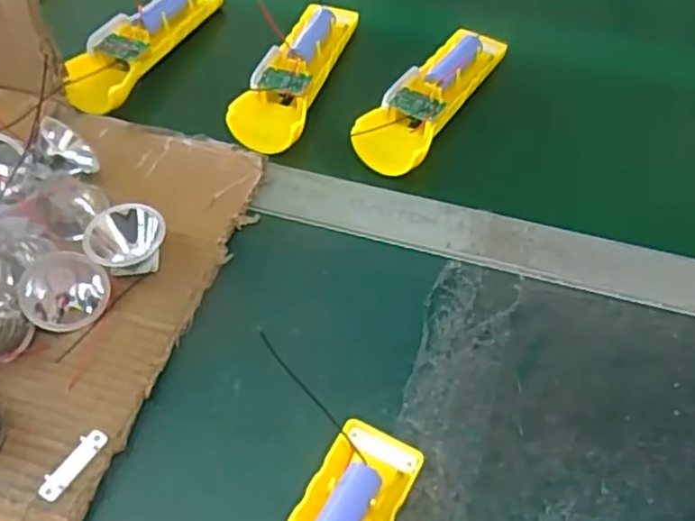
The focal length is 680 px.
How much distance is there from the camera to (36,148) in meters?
0.42

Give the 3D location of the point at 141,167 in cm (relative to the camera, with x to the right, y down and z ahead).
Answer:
(-13.4, -6.1, 45.2)

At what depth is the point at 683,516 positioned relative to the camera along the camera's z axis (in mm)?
325

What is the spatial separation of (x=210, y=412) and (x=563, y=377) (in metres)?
0.19

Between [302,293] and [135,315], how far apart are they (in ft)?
0.31

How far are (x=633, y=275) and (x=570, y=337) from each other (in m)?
0.06

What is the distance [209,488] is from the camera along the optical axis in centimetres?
34.0

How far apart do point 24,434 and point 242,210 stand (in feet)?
0.57

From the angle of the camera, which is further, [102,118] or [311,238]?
[102,118]

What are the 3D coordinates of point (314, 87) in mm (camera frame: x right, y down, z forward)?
(-24, -124, 491)

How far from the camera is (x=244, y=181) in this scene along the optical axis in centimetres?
44.0

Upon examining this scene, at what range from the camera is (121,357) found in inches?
14.53

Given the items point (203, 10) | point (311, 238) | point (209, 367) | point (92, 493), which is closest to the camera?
point (92, 493)

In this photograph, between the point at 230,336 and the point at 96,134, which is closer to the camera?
the point at 230,336

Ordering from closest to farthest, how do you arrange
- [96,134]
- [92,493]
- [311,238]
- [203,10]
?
[92,493] → [311,238] → [96,134] → [203,10]

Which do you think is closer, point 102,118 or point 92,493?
point 92,493

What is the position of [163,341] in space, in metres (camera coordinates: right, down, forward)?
(-0.100, 0.044, 0.376)

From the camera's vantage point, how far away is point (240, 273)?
406 millimetres

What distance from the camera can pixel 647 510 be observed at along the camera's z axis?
32.6 centimetres

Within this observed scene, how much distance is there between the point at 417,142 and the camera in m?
0.45

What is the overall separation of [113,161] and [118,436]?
0.19 m

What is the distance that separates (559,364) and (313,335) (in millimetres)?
138

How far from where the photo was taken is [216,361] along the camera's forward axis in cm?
37.7
